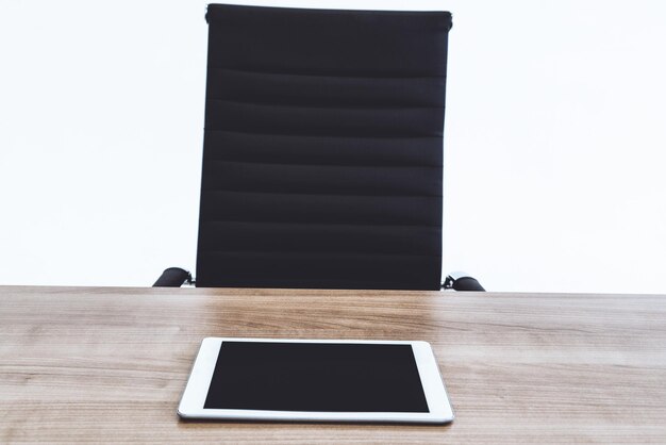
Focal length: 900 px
Question: Depth difference? the point at <344, 95> vs. the digital tablet located at <316, 382>. [cm] Answer in JSON.
Answer: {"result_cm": 44.3}

Question: Taking 200 cm as the threshold, is the point at <44, 361> beyond it from the camera? Answer in JSON.
Answer: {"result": false}

Question: How far does the point at <145, 315> lie from the point of view of this shot? [cm] Answer in JSON.
Answer: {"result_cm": 107.3}

Question: What's the depth to the point at <40, 373>? [cm] Answer in JSON.
Answer: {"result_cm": 94.8}

